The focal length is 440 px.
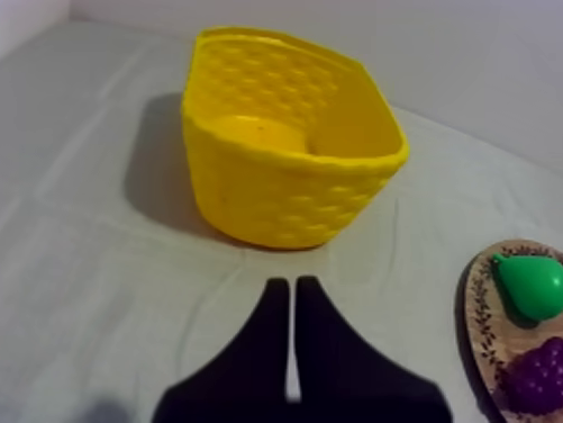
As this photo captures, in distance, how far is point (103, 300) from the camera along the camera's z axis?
309 millimetres

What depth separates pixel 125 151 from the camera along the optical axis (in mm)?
456

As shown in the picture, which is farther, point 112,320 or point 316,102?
point 316,102

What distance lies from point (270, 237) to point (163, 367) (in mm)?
150

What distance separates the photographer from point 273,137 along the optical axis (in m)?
0.53

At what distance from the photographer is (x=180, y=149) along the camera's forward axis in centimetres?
48.2

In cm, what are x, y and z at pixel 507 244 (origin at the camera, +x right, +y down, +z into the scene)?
(27.7, 4.0, 48.1)

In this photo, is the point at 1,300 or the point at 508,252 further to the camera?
the point at 508,252

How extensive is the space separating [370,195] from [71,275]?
25.9 cm

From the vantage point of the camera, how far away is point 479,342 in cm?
35.8

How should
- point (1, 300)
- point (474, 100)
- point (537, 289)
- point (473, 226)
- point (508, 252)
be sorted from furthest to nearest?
point (474, 100) → point (473, 226) → point (508, 252) → point (537, 289) → point (1, 300)

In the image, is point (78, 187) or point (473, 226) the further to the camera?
point (473, 226)

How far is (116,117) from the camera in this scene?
0.50 m

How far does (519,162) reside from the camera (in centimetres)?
72.7

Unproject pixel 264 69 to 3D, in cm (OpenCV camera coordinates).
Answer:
(-2.0, -17.1, 50.4)

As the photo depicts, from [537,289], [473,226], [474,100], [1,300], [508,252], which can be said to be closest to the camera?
[1,300]

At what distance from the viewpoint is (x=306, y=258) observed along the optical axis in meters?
0.40

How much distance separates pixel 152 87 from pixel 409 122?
1.373ft

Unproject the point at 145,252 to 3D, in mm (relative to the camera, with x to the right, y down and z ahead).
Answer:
(-116, 35, 359)

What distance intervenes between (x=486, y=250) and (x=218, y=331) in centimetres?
31.9

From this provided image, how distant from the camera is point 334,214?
369 mm

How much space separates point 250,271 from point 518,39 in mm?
581
